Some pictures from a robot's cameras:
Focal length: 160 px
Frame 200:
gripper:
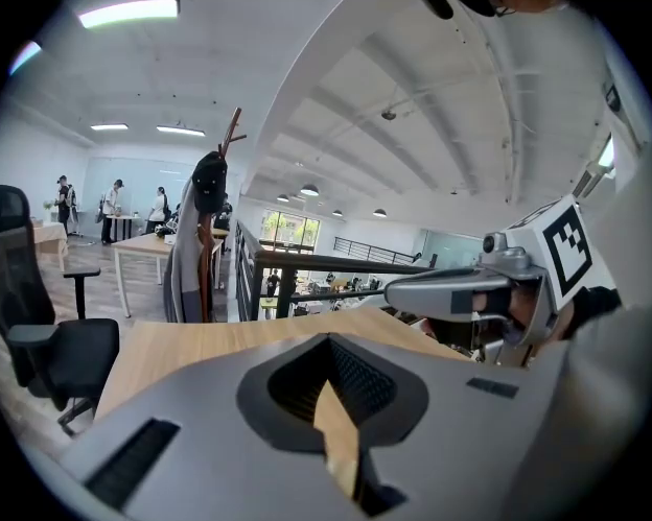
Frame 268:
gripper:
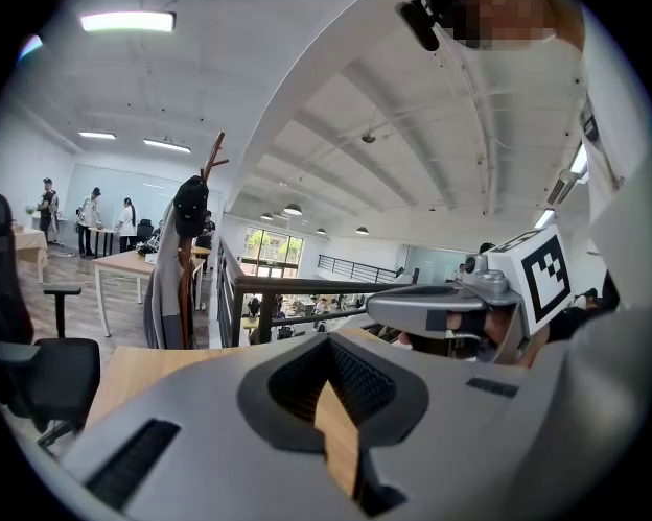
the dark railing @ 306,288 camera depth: 0.9 metres
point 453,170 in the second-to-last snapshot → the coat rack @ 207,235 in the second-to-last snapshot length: 5.5 metres
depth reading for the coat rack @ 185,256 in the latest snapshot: 0.6 metres
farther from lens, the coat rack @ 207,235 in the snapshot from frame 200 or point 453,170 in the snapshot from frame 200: point 453,170 in the snapshot from frame 200
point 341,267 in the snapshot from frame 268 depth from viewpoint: 6.4 metres
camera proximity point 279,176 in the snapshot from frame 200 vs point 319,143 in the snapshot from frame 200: point 319,143 in the snapshot from frame 200
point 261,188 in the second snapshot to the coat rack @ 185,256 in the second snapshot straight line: 6.0 metres
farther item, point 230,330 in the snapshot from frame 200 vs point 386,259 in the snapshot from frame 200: point 386,259 in the snapshot from frame 200
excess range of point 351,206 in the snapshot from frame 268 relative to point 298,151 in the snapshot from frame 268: 2.7 metres
